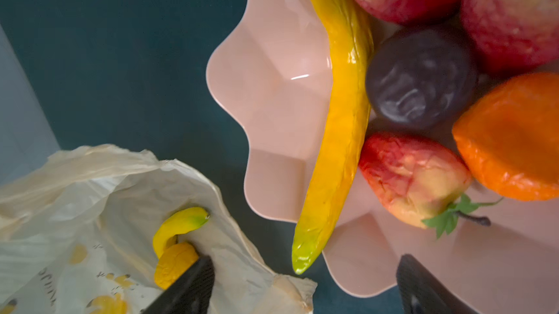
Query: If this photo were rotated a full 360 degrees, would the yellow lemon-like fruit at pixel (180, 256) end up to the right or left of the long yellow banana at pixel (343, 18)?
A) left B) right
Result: A
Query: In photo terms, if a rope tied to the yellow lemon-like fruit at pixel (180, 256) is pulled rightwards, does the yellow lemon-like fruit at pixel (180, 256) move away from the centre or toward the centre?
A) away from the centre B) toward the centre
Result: B
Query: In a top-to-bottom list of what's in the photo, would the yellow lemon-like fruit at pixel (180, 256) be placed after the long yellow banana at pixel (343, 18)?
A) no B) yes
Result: B
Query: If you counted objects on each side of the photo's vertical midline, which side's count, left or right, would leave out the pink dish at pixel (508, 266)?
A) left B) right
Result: A
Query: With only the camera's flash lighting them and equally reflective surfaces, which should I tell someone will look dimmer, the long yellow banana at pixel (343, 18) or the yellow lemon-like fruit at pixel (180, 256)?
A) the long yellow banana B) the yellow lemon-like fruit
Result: B
